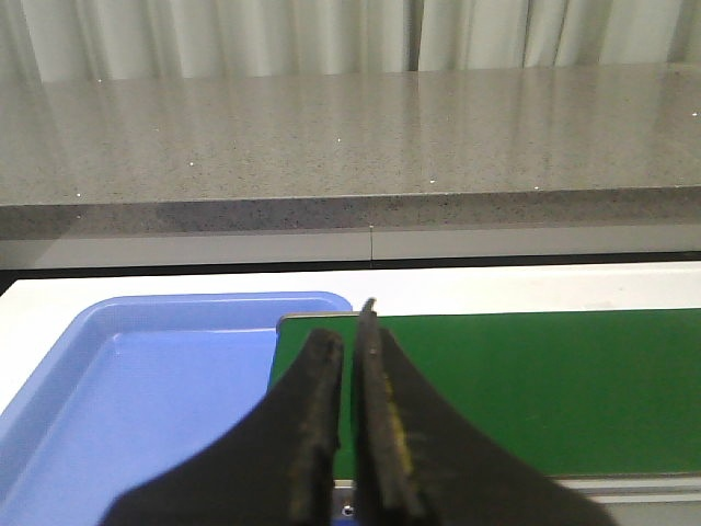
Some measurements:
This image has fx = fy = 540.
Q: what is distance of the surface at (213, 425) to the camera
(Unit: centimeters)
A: About 42.4 cm
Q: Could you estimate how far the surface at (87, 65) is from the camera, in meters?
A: About 1.169 m
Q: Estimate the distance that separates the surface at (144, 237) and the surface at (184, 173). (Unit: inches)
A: About 3.8 in
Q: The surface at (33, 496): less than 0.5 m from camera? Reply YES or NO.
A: YES
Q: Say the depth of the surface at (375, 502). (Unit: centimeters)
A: About 7.5 cm
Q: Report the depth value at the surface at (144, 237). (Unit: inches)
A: About 24.0 in
